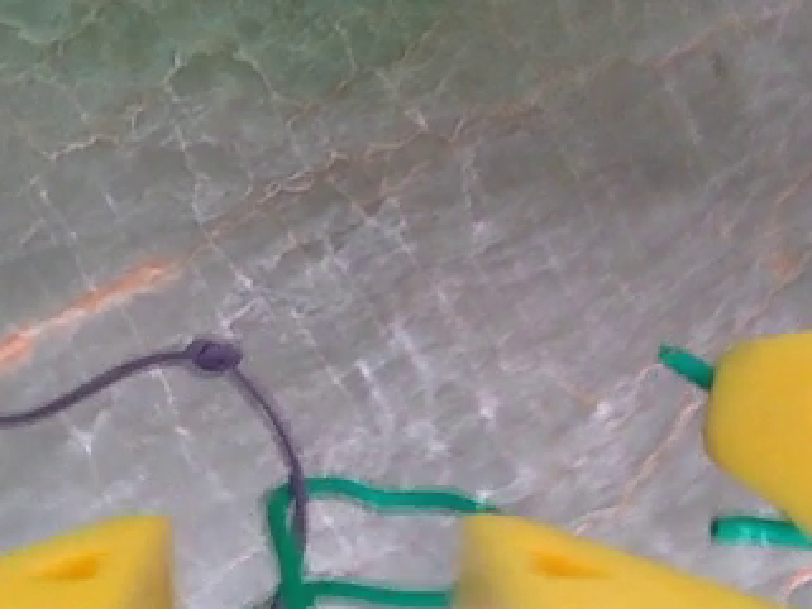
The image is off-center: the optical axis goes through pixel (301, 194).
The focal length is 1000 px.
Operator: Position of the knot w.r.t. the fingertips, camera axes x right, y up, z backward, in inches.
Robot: (-0.9, -0.1, -5.1)
